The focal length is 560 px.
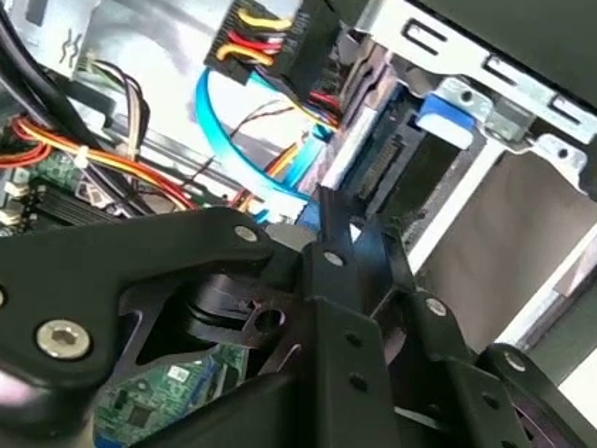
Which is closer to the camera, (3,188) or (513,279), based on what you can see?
(513,279)

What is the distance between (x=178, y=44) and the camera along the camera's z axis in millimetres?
320

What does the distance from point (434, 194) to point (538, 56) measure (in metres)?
0.054

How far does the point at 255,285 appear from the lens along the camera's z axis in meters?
0.108

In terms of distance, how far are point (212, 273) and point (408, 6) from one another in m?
0.090

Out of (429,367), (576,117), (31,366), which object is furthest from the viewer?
(576,117)

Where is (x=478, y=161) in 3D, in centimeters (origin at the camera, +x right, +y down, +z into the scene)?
(5.7, -2.0, 17.9)

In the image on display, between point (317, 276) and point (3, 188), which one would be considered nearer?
point (317, 276)

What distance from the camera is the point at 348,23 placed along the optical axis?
0.150m

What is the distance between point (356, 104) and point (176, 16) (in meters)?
0.147

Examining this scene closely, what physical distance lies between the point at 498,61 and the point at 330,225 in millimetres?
65

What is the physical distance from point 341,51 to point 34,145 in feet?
0.562

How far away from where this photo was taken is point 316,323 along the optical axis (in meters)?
0.091

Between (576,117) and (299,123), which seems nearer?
(576,117)

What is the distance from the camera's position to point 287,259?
119 mm

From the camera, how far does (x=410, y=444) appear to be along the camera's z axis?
0.084 m

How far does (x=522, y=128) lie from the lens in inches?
6.69

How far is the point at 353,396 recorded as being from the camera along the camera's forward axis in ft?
0.254

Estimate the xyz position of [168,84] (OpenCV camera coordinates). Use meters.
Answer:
(-0.074, -0.079, 0.330)

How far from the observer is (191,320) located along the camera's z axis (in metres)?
0.106

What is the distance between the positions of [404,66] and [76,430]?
15.1 centimetres

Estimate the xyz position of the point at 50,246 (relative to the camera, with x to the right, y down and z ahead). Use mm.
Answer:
(-37, 3, 83)

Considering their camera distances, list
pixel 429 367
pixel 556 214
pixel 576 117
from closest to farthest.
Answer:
pixel 429 367 < pixel 576 117 < pixel 556 214
